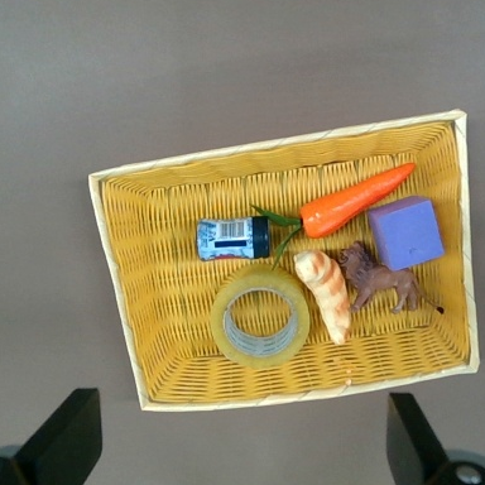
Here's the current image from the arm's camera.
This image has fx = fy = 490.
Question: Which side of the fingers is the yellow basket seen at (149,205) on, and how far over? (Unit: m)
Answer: left 0.14 m

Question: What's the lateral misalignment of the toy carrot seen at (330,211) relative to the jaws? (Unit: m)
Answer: right 0.07 m

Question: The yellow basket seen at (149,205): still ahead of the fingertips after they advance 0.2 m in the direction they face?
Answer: yes

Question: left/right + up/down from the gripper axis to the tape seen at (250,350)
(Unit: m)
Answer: left 0.02 m / down 0.13 m

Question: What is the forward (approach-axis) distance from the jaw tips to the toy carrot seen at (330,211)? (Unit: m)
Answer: roughly 0.38 m

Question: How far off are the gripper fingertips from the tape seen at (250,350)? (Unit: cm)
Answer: roughly 40 cm

